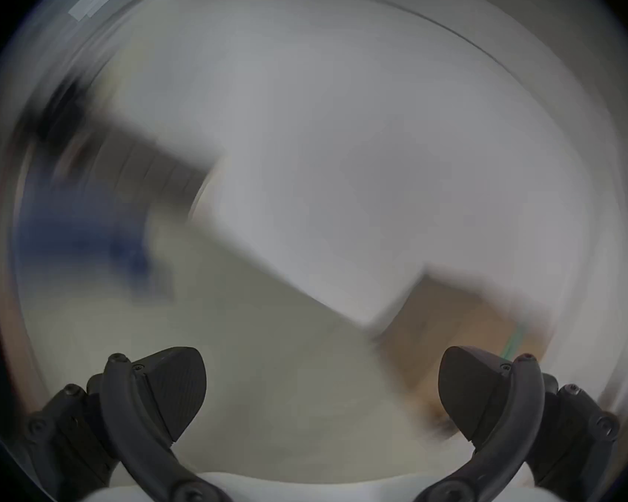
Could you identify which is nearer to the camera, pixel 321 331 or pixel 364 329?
pixel 321 331

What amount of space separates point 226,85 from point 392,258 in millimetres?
1818

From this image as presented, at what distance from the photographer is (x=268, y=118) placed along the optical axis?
124.1 cm

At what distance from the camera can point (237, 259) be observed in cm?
129.5

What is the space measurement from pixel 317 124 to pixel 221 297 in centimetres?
114.5

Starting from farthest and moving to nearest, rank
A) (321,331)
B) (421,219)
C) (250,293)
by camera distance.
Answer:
1. (421,219)
2. (250,293)
3. (321,331)

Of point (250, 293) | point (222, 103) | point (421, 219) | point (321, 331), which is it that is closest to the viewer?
point (321, 331)

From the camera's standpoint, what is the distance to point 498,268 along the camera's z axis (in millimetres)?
1032

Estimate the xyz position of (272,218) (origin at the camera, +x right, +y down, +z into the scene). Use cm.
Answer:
(-25.7, -20.0, 126.8)

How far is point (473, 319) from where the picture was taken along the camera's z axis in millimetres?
529

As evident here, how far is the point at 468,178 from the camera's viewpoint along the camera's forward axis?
103.9cm

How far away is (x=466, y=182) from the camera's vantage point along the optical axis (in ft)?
3.426

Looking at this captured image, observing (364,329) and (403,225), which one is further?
(403,225)

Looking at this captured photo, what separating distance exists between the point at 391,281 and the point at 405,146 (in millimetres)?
828

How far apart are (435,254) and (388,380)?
808 mm

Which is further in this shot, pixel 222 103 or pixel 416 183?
pixel 222 103

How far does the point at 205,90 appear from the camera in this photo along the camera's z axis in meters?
1.302

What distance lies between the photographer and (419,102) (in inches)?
42.03

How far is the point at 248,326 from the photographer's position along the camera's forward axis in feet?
2.165

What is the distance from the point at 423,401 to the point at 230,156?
1.674 meters

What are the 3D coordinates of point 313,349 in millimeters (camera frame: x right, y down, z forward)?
(-5, 339, 671)

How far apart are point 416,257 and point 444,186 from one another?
47.3cm

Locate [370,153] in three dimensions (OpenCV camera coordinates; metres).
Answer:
(0.336, -0.586, 1.149)
